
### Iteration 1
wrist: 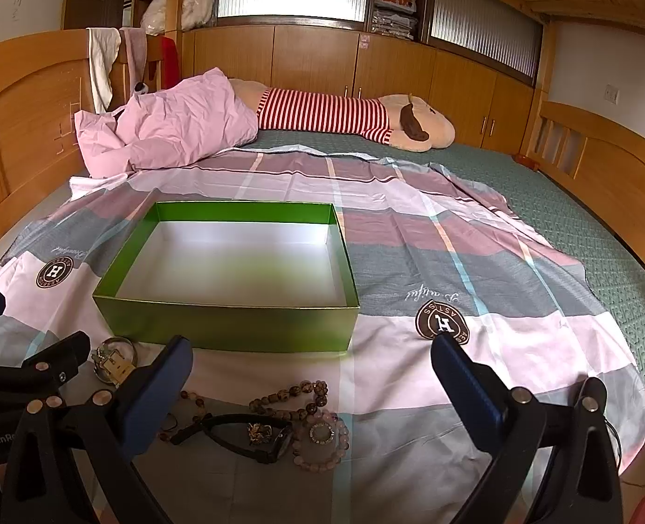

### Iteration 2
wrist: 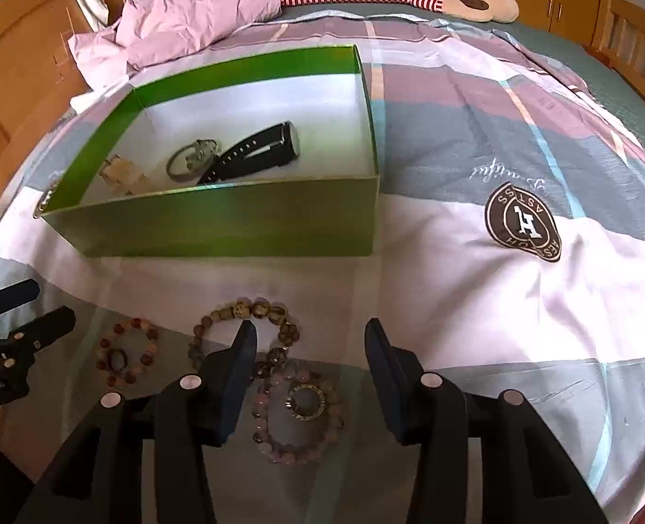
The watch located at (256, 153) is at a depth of 22.1 cm.

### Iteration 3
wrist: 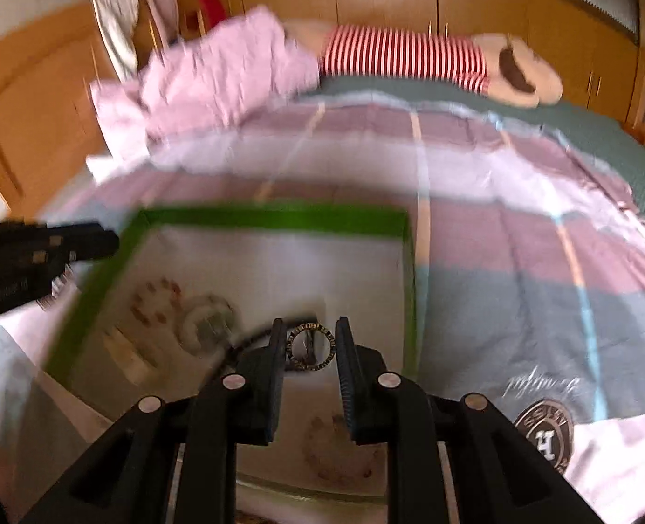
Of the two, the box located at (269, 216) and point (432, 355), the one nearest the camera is point (432, 355).
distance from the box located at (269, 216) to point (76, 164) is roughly 60.2 cm
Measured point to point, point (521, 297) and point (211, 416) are 27.5 cm apart.

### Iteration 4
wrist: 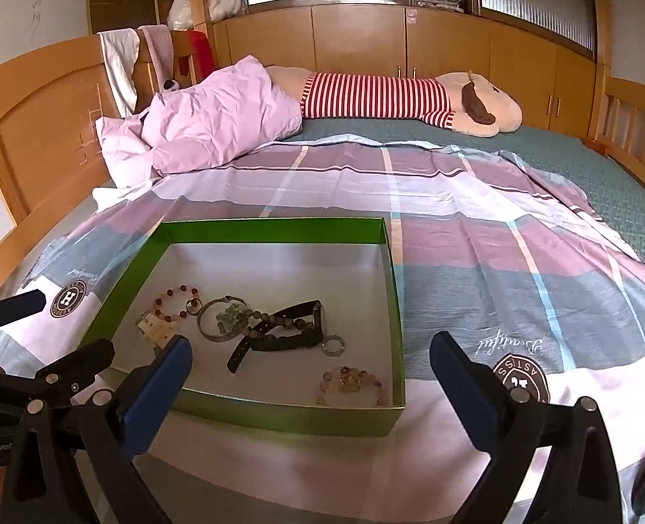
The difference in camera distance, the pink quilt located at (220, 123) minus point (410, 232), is 20.9 cm.
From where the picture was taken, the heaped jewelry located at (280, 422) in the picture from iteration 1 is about 21.8 cm away.
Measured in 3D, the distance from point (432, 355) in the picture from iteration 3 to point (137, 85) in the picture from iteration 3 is 77.9 cm.
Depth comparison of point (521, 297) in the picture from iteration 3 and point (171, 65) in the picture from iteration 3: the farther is point (171, 65) in the picture from iteration 3.
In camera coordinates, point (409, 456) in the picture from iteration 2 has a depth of 12.5 cm.
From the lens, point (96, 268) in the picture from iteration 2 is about 20.2 cm away.
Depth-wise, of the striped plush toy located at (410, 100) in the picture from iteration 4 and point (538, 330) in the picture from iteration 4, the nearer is point (538, 330) in the picture from iteration 4.
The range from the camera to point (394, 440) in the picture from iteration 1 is 22.0 cm.
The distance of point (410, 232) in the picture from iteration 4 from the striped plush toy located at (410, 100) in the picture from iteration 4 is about 68.4 cm.
